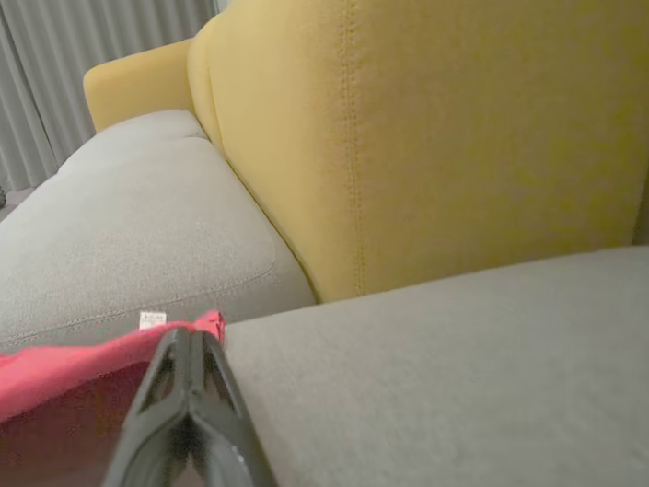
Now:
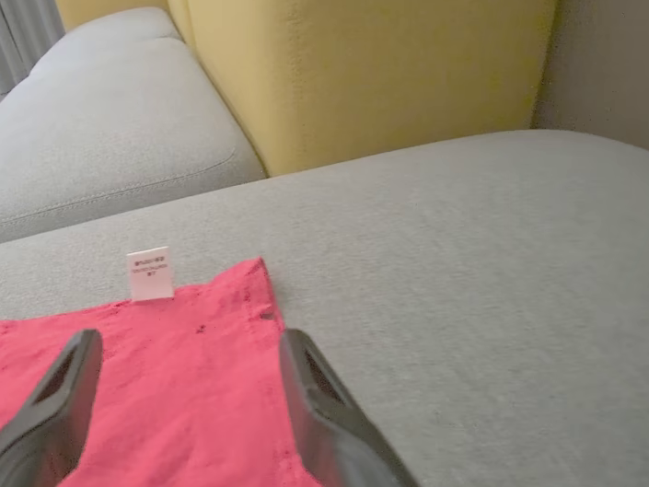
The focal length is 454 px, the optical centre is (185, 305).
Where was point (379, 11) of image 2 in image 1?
[456, 109]
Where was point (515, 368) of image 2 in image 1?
out of view
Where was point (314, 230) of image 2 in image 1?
[424, 411]
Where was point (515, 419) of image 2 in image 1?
out of view
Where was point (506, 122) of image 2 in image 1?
[609, 232]
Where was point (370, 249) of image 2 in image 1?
[529, 458]
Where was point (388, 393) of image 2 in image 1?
out of view
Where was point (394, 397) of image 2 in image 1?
out of view
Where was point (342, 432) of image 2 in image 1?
on the gripper
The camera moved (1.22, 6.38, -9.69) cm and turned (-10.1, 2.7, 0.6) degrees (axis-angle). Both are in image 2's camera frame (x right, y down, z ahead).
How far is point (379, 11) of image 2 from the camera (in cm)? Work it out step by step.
Match in image 1: (456, 109)
Lens distortion: small
With the camera's turn undone = (456, 109) rotated by (10.1, -2.7, -0.6) degrees = (450, 9)
Parallax in x = 450 - 379 = 71 px
Pixels from centre = 450 - 185 = 265 px
Depth = (focal length * move right - pixels from centre * move ahead) / parallax = (454 * 1.22 - 265 * (-9.69)) / 71 = (553.88 - (-2567.85)) / 71 = 3121.73 / 71 = 44.0 cm
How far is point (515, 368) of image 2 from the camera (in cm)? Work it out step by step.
Match in image 1: out of view, so can't triangulate
Depth: about 20.3 cm
